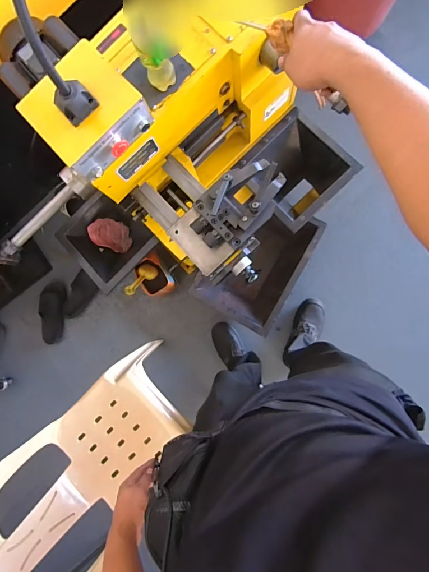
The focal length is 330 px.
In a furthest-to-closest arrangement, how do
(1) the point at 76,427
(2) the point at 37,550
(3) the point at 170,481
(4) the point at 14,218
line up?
(4) the point at 14,218 → (1) the point at 76,427 → (2) the point at 37,550 → (3) the point at 170,481

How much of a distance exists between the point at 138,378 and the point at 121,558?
512mm

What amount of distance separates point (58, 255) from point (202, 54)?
107.5 cm

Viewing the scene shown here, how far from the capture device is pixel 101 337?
1.500m

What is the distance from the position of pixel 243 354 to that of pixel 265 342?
3.81 inches

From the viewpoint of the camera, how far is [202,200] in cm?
75.3

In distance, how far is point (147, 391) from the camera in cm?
100.0

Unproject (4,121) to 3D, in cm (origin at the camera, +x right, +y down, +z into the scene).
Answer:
(-73.2, -57.6, 108.2)

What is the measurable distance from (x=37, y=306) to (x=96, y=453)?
29.40 inches

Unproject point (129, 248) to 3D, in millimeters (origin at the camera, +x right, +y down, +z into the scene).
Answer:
(-303, -136, 1141)

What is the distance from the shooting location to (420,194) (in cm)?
30.7

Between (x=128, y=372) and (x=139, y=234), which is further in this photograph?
(x=139, y=234)

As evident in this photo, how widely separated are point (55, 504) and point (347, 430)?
901 mm

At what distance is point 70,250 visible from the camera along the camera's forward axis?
3.644 feet

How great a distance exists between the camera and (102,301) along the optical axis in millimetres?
1453

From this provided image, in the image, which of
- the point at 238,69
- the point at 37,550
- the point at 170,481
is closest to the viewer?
the point at 170,481

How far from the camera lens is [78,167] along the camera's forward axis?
0.631 m

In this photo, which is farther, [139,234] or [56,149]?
[139,234]

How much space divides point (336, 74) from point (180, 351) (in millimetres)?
1255

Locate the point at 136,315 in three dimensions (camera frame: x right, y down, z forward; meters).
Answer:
(-0.348, 0.122, 1.450)

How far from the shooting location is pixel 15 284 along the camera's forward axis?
146.4 centimetres

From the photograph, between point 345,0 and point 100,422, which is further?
point 345,0

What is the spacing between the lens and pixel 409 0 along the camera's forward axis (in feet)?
4.374
